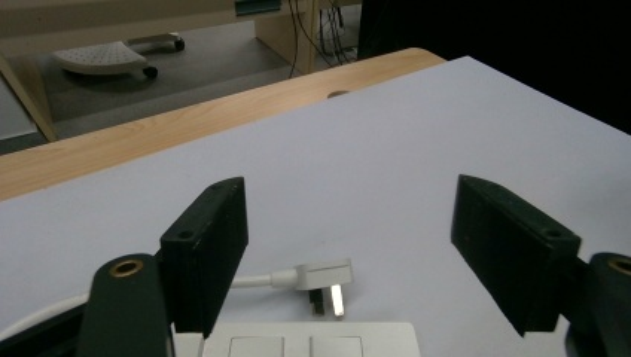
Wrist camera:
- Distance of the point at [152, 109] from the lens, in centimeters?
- 137.9 cm
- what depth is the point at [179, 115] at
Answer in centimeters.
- 39.7 cm
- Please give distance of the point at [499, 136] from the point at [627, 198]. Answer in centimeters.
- 13.2 cm
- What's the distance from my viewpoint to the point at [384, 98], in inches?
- 16.8 in
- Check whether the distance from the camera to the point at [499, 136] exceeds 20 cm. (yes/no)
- Yes
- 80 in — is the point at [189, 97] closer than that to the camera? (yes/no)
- Yes
